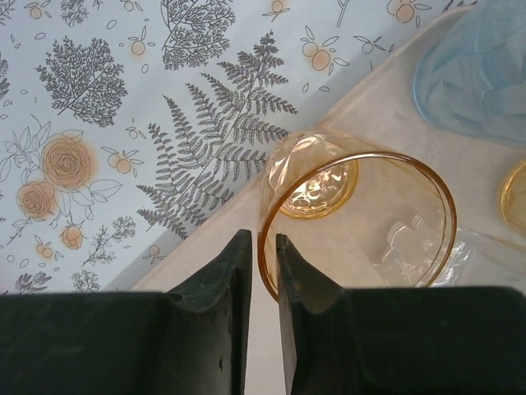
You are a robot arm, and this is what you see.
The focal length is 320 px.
Prompt: In the camera's image, would moving the orange tumbler at pixel (353,222) straight to the left head it toward the pale blue tumbler at pixel (481,66)?
Response: no

Prompt: In a horizontally flipped copy of this photo, which side would the orange tumbler at pixel (353,222) be on compared with the pale blue tumbler at pixel (481,66), right or left?
Response: right

